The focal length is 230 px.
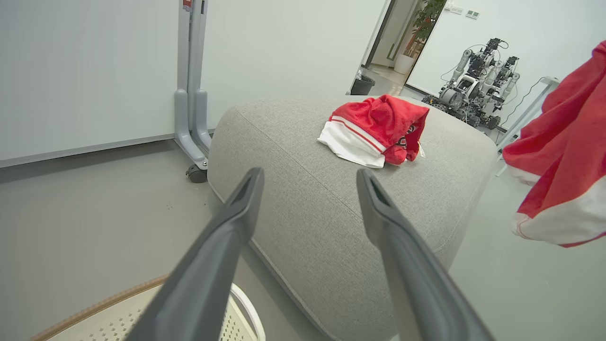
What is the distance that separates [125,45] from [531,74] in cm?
420.5

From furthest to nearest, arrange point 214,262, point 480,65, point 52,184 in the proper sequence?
point 480,65
point 52,184
point 214,262

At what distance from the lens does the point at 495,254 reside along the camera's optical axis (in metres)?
1.018

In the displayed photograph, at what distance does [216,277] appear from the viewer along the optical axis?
63 millimetres

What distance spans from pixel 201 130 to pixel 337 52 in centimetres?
76.6

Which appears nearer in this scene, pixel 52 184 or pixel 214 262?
pixel 214 262

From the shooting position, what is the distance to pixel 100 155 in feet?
2.317

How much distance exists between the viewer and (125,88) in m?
0.615

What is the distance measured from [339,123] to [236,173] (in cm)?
23.4

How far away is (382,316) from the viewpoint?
33.0cm

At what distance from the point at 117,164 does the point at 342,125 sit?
2.289ft

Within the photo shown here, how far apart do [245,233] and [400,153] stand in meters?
0.375

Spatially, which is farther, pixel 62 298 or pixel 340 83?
pixel 340 83

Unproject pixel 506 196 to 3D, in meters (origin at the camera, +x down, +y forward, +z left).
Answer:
(0.219, 1.512, -1.368)

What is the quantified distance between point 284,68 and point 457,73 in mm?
2363

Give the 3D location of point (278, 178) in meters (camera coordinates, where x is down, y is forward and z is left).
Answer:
(0.025, 0.414, 0.043)

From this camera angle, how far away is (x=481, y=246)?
1038mm

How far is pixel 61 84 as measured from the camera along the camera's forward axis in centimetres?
51.2

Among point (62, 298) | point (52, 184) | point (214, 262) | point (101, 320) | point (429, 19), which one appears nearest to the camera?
point (214, 262)

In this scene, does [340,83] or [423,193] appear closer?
[423,193]

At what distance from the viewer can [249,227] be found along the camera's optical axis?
3.29 inches

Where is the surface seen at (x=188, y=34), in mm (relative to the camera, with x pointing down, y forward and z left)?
(-372, 652, 326)

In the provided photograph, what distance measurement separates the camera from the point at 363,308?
0.335 metres
